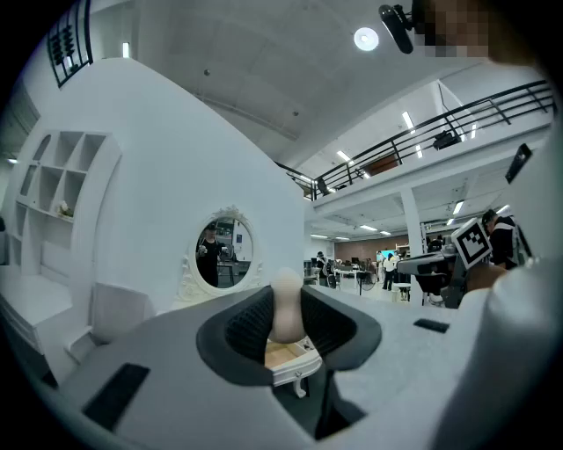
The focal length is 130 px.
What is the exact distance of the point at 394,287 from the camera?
3.146m

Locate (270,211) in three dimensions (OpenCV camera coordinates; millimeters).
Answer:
(-120, -111, 1272)

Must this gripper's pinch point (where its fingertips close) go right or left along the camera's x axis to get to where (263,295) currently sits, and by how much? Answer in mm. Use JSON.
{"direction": "left", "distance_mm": 23}

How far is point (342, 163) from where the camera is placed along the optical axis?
10.981ft

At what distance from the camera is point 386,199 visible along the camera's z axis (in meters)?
2.427

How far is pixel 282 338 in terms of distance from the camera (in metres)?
0.090

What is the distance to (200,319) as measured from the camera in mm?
56

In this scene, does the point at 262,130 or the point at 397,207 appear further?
the point at 262,130

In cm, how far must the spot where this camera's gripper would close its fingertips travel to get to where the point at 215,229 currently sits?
102.5

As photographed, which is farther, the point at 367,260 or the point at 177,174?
the point at 367,260

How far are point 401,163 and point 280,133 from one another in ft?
13.986

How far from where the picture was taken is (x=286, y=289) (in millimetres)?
105

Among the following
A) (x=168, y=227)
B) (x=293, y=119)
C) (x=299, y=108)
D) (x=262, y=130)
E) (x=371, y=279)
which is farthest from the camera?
(x=371, y=279)

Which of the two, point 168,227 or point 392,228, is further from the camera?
point 392,228

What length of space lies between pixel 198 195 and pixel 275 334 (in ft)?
3.617

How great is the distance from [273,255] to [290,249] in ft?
0.720

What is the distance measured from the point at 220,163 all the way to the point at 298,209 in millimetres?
947

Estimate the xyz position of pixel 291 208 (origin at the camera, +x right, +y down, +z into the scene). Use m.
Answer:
(0.095, -0.156, 1.449)

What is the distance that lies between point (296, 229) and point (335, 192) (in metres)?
2.380

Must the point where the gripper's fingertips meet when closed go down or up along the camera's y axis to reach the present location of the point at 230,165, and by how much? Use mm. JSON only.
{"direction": "up", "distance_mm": 578}

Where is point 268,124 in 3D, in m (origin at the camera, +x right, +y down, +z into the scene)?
(-0.529, -3.685, 4.279)

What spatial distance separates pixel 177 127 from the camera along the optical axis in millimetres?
869

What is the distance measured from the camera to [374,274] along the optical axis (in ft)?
17.250

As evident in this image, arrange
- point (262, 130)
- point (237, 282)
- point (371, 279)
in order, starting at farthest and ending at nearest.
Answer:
point (371, 279), point (262, 130), point (237, 282)

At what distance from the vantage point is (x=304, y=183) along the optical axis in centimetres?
428.8

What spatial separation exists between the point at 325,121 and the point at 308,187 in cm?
234.5

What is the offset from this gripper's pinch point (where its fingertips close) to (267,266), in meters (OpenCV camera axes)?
(-0.143, 0.341, 1.042)
